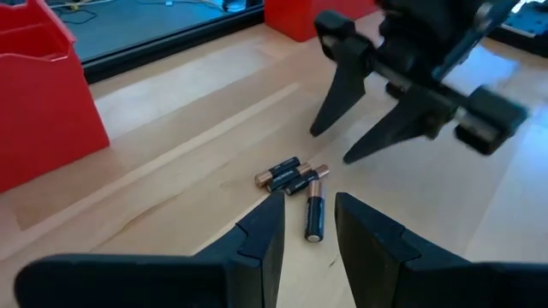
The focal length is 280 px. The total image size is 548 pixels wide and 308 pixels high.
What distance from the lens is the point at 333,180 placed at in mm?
249

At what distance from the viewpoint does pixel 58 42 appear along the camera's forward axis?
23.7cm

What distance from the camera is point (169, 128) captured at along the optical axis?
278mm

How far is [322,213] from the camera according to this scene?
218mm

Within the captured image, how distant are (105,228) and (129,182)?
1.65 inches

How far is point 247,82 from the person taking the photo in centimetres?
34.1

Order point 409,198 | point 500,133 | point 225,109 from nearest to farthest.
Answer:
point 500,133
point 409,198
point 225,109

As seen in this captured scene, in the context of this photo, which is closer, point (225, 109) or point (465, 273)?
point (465, 273)

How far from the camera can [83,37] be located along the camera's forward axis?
6.849 feet

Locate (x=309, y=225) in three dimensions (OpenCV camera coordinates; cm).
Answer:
(2.5, 5.1, 20.9)

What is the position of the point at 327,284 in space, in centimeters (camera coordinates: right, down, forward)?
(3.5, 8.7, 18.8)

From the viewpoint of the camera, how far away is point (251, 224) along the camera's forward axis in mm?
76

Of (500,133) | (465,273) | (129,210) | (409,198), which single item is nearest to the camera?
(465,273)

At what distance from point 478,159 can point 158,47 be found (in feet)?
1.291

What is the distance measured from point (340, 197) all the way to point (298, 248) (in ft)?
0.388

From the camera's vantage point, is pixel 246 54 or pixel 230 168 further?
pixel 246 54

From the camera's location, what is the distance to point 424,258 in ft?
0.189

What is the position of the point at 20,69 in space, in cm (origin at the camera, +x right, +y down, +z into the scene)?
(-15.8, -5.4, 17.0)

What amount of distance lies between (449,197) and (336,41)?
17.0 cm

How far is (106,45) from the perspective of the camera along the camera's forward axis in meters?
2.019

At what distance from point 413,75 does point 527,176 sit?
173 mm

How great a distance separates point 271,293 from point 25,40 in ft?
0.983

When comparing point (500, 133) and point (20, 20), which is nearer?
point (500, 133)
